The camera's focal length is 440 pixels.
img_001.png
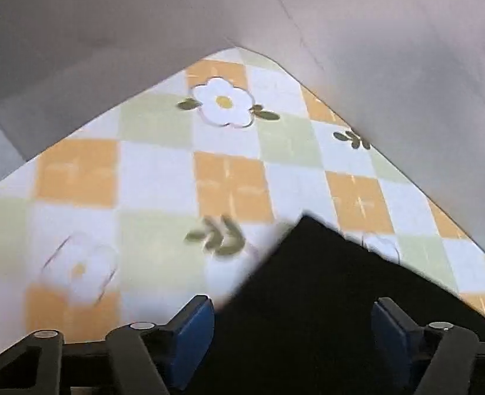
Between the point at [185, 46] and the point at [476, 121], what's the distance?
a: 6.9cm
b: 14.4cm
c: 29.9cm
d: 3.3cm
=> c
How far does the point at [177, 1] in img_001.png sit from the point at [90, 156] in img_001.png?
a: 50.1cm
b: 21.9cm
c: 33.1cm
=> b
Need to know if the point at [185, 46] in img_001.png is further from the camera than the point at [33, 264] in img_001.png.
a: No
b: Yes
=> b
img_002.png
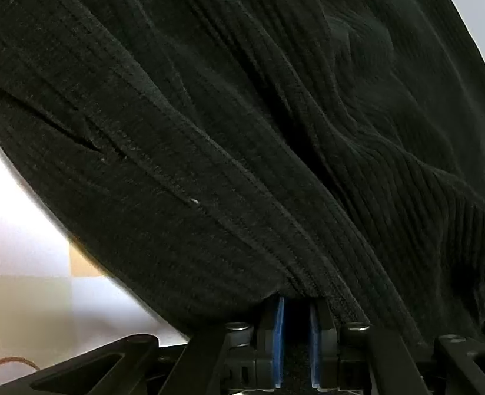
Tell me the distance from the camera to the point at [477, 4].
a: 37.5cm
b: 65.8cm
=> a
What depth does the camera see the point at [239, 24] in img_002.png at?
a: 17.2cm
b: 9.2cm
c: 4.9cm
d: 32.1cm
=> a
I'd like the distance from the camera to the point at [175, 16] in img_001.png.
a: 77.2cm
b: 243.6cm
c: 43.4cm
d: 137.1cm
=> c
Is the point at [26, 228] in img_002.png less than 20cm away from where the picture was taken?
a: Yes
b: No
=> a
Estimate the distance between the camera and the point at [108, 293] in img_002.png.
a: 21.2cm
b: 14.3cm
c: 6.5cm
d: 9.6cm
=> b
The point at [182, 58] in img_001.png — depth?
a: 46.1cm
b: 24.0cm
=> a
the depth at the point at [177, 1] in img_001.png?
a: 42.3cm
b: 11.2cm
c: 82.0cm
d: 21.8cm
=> a
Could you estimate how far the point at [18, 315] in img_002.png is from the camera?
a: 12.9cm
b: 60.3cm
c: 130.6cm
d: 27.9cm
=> a
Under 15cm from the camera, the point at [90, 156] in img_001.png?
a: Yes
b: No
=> b
